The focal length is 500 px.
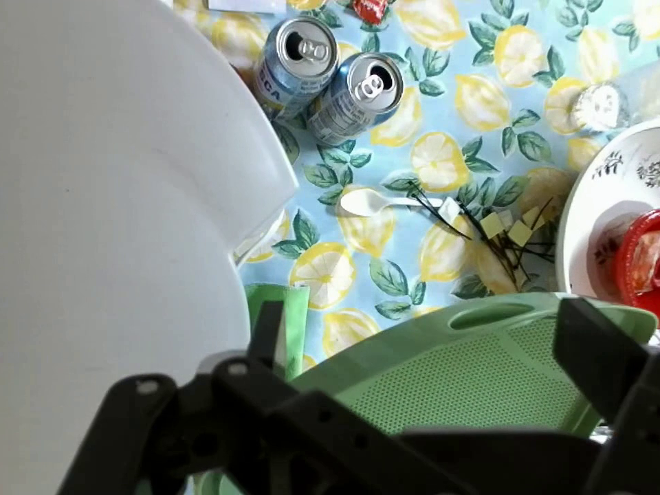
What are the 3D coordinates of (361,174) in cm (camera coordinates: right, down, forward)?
(3.5, -8.0, 56.0)

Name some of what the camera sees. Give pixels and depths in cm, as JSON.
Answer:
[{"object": "green lid", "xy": [471, 381], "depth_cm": 29.9}, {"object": "patterned bowl", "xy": [647, 172], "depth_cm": 66.8}]

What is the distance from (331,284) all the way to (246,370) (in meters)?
0.438

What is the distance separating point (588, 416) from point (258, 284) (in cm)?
31.9

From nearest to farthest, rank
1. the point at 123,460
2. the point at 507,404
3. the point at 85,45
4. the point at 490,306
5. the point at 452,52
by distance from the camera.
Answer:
the point at 123,460 < the point at 85,45 < the point at 490,306 < the point at 507,404 < the point at 452,52

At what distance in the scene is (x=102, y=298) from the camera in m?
0.201

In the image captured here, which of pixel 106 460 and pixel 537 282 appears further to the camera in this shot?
pixel 537 282

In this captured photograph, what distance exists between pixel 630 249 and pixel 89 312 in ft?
2.068

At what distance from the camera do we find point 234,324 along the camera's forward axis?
0.221 meters

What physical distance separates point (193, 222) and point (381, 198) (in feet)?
1.222

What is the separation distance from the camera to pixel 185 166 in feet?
0.706

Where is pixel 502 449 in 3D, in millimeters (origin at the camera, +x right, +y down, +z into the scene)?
(31, 36, 90)

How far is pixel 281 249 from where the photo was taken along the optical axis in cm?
53.2

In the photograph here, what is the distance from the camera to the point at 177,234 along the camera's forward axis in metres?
0.213

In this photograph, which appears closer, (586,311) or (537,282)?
(586,311)

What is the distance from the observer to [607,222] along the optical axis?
0.660 m

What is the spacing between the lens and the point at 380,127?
571 millimetres

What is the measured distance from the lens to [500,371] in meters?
0.305
